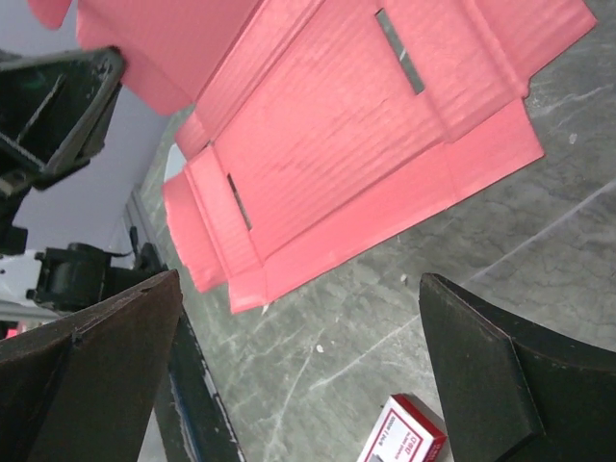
Question: Which is the far one, the spot at pixel (447, 302) or the spot at pixel (301, 339)?
Answer: the spot at pixel (301, 339)

Question: How far away from the viewer does the spot at pixel (597, 202) sit?
Answer: about 20.7 cm

Question: is the spot at pixel (500, 80) behind the spot at pixel (481, 268) depth-wise
Return a boolean.
Answer: false

Question: How far is the spot at pixel (554, 20) from me, looking through this camera?
Answer: about 10.9 cm

Question: Give me the range from the camera to the spot at pixel (149, 388).
Answer: about 12.2 cm

